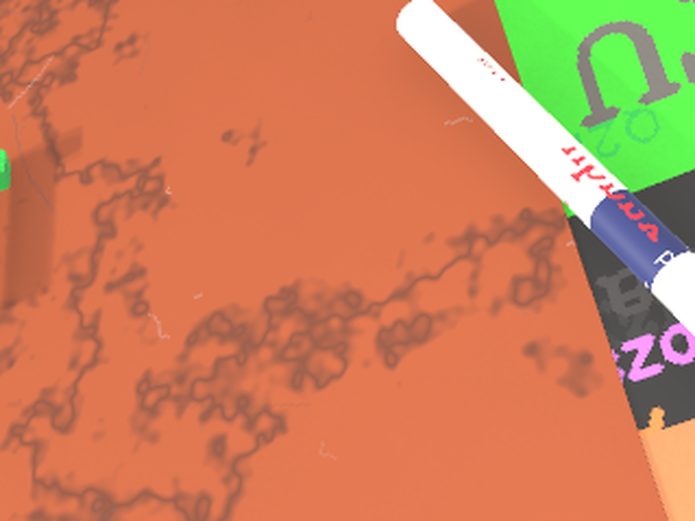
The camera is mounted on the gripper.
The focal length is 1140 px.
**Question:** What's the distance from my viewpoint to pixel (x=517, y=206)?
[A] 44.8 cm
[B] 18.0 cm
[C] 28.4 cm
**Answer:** [B]

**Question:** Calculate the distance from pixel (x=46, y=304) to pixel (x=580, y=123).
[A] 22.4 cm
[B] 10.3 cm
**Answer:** [B]

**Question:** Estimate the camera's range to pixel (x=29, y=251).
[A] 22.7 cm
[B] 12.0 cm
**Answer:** [A]

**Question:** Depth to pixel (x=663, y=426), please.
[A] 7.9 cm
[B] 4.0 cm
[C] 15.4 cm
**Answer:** [C]

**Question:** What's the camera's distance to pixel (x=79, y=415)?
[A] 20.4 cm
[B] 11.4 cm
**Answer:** [A]

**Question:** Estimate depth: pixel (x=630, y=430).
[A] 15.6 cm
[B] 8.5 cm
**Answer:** [A]

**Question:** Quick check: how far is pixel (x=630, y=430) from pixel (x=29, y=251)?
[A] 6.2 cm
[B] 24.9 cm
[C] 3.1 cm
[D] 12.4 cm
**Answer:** [D]

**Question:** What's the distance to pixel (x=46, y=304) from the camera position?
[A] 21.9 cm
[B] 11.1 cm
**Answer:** [A]

